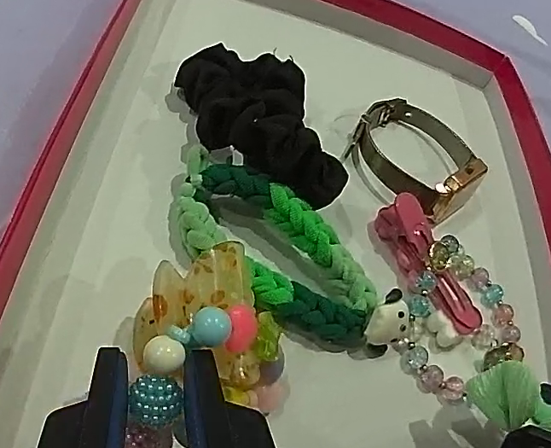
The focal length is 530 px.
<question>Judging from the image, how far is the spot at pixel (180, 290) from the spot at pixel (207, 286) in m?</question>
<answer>about 0.008 m</answer>
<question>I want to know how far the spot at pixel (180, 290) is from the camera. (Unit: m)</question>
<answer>about 0.136 m</answer>
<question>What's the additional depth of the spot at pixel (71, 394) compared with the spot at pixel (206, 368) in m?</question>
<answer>about 0.024 m</answer>
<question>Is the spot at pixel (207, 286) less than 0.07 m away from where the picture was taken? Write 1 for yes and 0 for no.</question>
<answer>0</answer>
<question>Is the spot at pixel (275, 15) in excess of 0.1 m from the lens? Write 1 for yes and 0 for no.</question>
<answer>1</answer>
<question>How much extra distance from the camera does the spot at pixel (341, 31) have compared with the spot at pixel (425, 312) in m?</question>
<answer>about 0.097 m</answer>
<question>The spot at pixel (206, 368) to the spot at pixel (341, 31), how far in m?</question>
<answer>about 0.226 m</answer>
